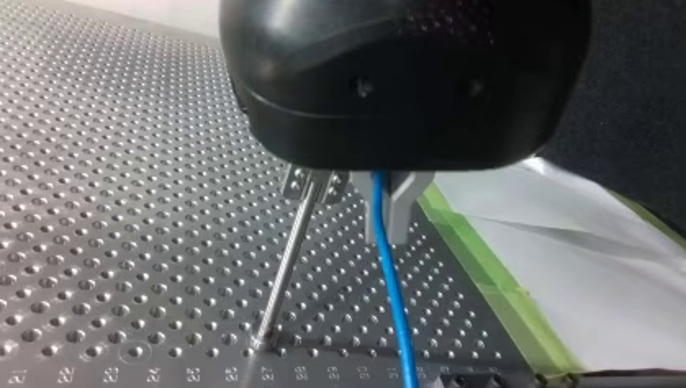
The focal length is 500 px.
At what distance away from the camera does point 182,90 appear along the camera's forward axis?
0.588m

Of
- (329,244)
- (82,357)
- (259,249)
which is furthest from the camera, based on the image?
(329,244)

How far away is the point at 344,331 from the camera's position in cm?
32.6

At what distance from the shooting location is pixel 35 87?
0.482 m

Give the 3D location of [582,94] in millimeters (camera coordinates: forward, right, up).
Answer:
(810, 387, 162)

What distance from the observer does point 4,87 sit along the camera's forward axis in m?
0.463

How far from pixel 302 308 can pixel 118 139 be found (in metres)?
0.239

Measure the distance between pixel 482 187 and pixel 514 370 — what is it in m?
0.326

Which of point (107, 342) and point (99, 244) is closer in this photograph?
point (107, 342)

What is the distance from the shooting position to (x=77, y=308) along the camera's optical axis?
279mm

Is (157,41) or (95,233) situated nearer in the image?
(95,233)

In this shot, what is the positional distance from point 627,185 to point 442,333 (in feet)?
1.947

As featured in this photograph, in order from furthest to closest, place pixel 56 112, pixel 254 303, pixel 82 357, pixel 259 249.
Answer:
pixel 56 112 > pixel 259 249 > pixel 254 303 > pixel 82 357

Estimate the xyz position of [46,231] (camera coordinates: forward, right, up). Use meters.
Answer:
(0.324, -0.191, -0.024)

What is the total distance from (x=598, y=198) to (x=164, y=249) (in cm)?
65.5

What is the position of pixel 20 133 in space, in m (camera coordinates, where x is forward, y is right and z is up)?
(0.407, -0.260, 0.049)

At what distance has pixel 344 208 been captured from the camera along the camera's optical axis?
468 mm

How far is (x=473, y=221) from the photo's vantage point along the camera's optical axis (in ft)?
1.746

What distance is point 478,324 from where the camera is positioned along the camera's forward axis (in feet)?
1.234

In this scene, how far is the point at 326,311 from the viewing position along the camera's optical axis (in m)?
0.336

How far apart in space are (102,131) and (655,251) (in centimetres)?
65.9

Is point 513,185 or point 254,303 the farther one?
point 513,185

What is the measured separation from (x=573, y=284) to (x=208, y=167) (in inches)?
14.52
